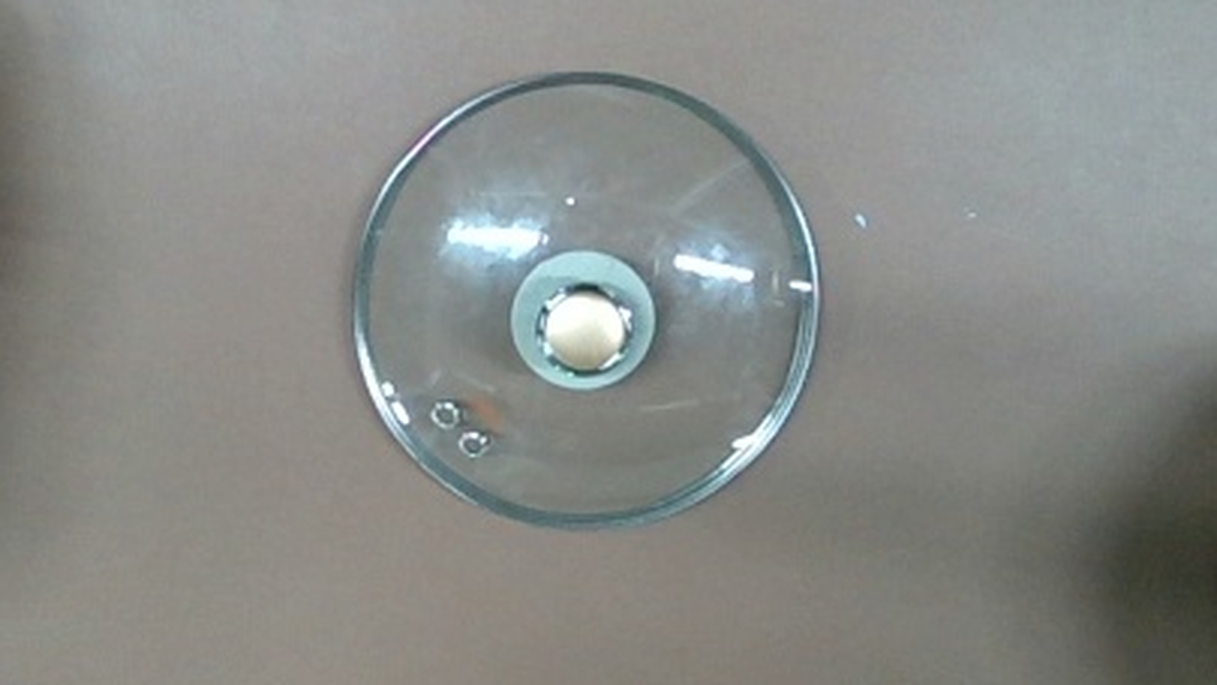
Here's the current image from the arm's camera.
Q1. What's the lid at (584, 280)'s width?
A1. Roughly 24.0 centimeters.

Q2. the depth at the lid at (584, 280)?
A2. Around 56.7 centimeters.

